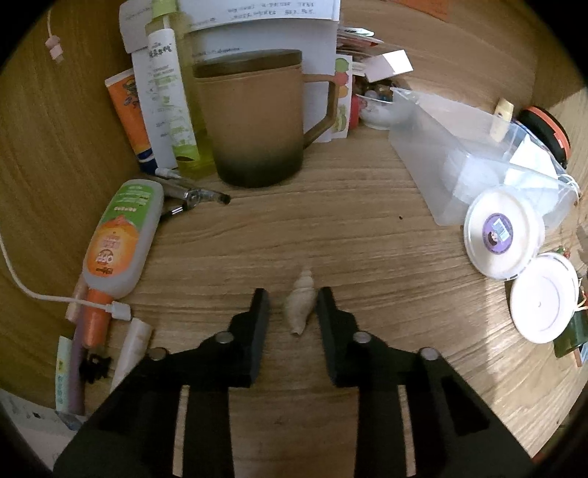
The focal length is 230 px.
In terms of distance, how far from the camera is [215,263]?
15.1 centimetres

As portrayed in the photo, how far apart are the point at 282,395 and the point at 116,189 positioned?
231mm

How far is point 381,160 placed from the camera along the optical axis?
0.751 ft

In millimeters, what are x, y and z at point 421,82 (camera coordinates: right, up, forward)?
(223, 272, 278)

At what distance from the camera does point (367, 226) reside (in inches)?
6.61

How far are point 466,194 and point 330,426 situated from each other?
18.0 cm

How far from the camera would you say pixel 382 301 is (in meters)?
0.128

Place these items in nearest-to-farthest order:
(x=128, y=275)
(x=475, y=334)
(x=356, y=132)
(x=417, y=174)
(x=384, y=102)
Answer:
(x=475, y=334)
(x=128, y=275)
(x=417, y=174)
(x=384, y=102)
(x=356, y=132)

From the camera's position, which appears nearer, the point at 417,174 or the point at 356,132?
the point at 417,174

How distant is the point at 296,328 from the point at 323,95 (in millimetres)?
212

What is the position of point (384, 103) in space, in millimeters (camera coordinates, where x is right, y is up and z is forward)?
(112, 166, 227)

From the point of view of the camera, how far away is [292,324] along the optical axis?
0.384ft

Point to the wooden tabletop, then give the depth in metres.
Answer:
(330, 235), 0.163 metres

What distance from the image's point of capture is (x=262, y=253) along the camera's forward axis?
0.155 m

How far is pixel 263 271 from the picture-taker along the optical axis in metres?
0.146

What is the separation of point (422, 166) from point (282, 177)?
0.132m

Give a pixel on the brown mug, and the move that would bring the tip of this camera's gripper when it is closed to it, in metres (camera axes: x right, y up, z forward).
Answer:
[254,117], offset (-0.029, 0.121, 0.015)

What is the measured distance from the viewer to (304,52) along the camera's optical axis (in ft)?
0.546

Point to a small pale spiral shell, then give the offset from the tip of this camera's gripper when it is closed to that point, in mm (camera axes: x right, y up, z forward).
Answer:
(300, 305), offset (4, -2, -11)

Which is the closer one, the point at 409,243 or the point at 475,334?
the point at 475,334
